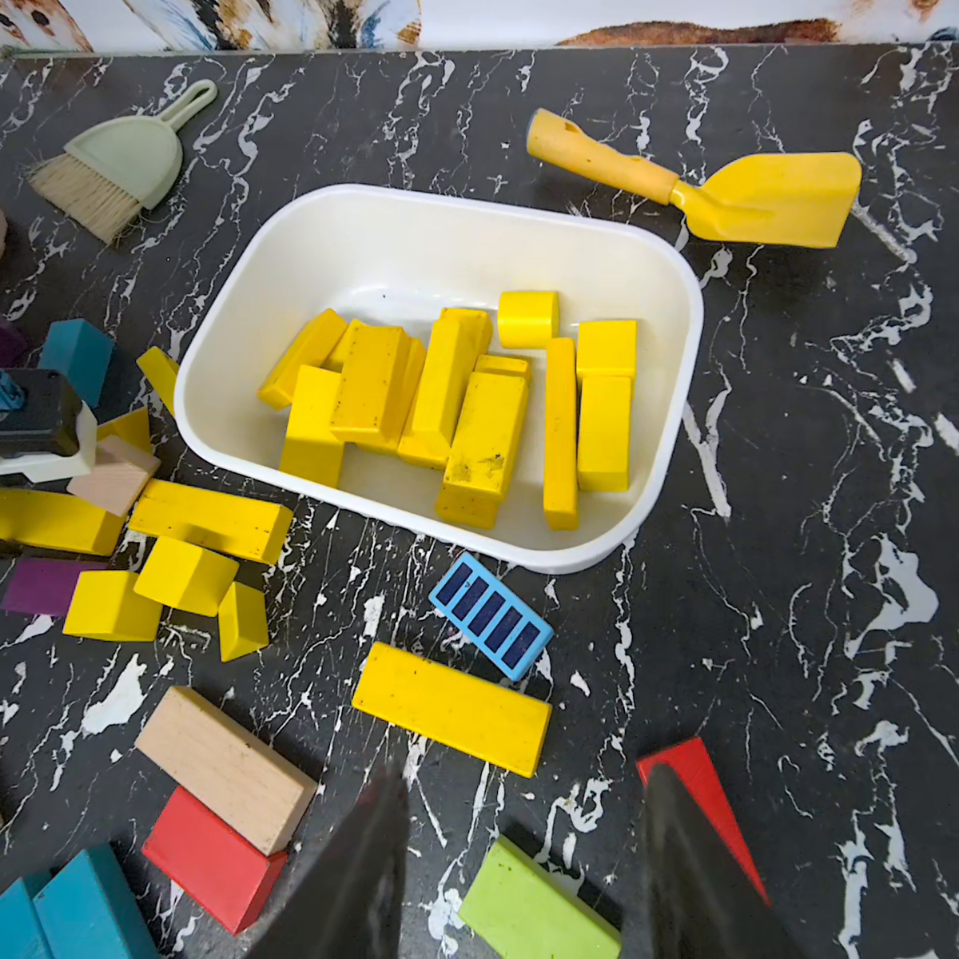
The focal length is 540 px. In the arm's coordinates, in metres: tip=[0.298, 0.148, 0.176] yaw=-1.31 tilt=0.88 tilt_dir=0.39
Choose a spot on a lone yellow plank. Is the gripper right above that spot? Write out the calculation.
Lone yellow plank: at (451, 710)
Spot straight below the gripper: (584, 758)
Error right in the picture ≈ -0.058 m
Error up in the picture ≈ 0.019 m
Picture right, in the arm's axes = (cos(yaw), sin(yaw)) = (cos(-1.31), sin(-1.31)) = (0.258, -0.966)
Picture up, in the arm's axes = (-sin(yaw), cos(yaw)) = (0.966, 0.258)
Move = error right × picture right + error up × picture up = -0.058 × (0.258, -0.966) + 0.019 × (0.966, 0.258) = (0.003, 0.061) m
New position = tip + move = (0.298, 0.148) + (0.003, 0.061) = (0.301, 0.209) m
Length of the move = √(0.003² + 0.061²) = 0.061 m
Lined up (within 0.02 m)? 0.061 ≥ 0.02, so no
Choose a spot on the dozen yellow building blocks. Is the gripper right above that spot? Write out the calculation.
Dozen yellow building blocks: at (471, 414)
Spot straight below the gripper: (584, 758)
Error right in the picture ≈ -0.050 m
Error up in the picture ≈ 0.150 m
Picture right, in the arm's axes = (cos(yaw), sin(yaw)) = (cos(-1.31), sin(-1.31)) = (0.258, -0.966)
Picture up, in the arm's axes = (-sin(yaw), cos(yaw)) = (0.966, 0.258)
Move = error right × picture right + error up × picture up = -0.050 × (0.258, -0.966) + 0.150 × (0.966, 0.258) = (0.132, 0.087) m
New position = tip + move = (0.298, 0.148) + (0.132, 0.087) = (0.430, 0.235) m
Length of the move = √(0.132² + 0.087²) = 0.158 m
Lined up (within 0.02 m)? 0.158 ≥ 0.02, so no
